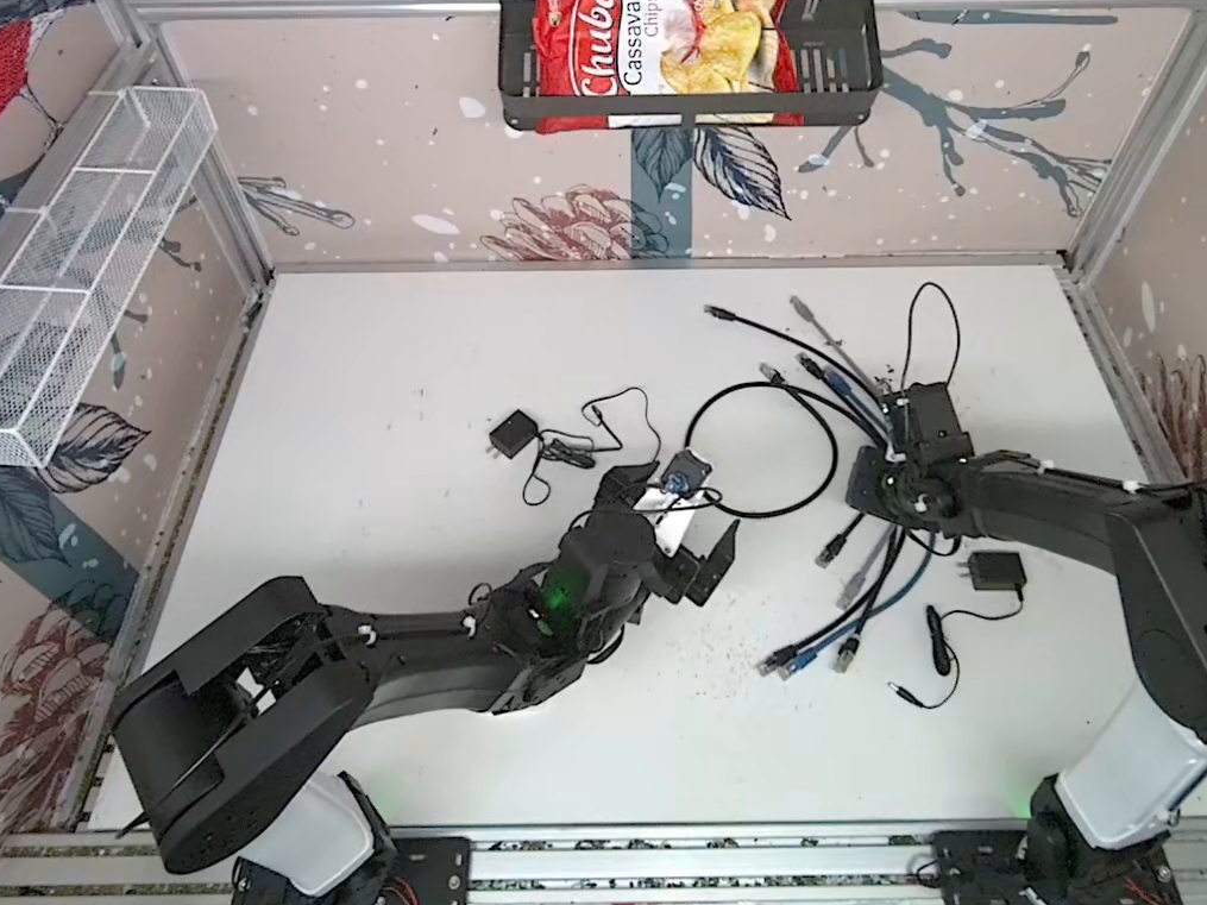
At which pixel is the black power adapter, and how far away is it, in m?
(513, 433), 1.040 m
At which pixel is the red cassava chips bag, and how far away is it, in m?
(605, 24), 0.909 m
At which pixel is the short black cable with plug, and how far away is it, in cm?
(943, 655), 86.5 cm
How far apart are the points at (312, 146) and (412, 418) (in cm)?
38.5
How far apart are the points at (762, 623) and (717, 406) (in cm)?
28.2
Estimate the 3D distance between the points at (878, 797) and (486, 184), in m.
0.862
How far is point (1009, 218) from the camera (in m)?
1.238
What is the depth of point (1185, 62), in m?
1.028
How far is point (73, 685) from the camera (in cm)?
86.7
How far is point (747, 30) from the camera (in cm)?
90.2
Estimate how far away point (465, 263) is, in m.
1.284
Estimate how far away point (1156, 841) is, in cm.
64.2
